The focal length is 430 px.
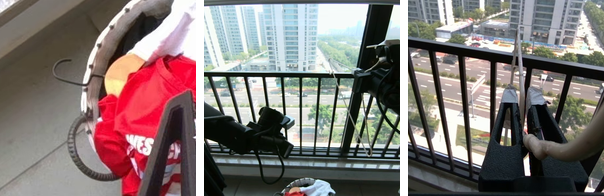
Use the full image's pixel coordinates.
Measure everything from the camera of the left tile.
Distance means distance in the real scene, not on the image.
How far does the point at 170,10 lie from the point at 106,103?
8.82 inches

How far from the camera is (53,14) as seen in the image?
1068 millimetres

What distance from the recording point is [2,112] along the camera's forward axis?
1187 mm

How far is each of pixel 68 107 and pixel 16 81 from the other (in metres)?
0.153

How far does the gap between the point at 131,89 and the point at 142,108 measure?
0.175 ft

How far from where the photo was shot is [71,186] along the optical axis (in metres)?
1.154

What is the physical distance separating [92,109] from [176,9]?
23.2 cm

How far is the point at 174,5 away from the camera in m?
0.758

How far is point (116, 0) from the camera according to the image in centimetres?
117.4

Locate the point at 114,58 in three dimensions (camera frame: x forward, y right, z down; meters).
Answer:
(0.827, 0.033, -0.074)

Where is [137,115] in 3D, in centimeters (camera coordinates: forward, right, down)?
(69.7, 6.6, 2.8)

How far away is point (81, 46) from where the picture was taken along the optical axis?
1179mm

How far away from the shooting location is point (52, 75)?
46.49 inches

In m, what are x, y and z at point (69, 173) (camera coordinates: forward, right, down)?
(1.154, -0.073, 0.202)

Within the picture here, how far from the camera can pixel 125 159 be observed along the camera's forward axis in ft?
2.267

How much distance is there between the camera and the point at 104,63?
80.8cm
